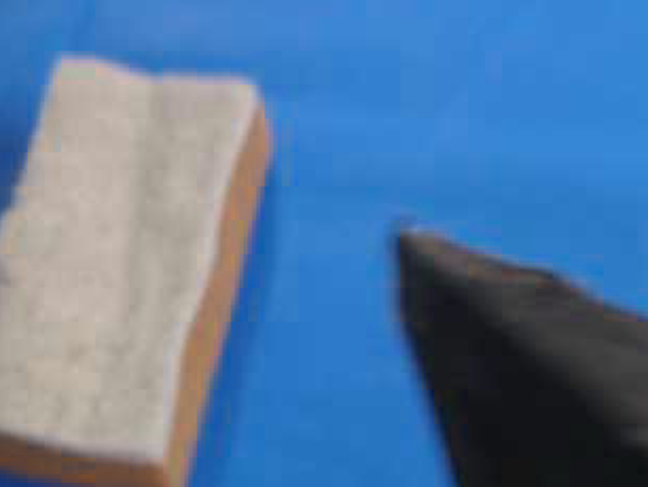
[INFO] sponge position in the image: (x=117, y=267)
